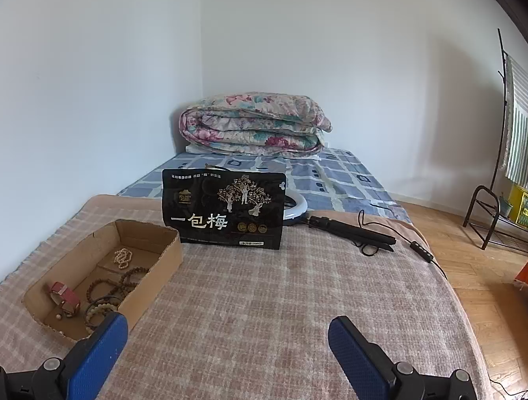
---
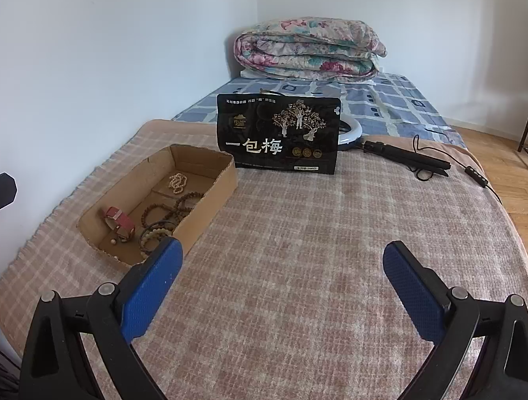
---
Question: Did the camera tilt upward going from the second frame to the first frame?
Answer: Yes

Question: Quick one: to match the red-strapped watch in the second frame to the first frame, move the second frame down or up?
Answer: Down

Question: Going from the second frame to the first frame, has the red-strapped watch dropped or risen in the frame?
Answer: Dropped

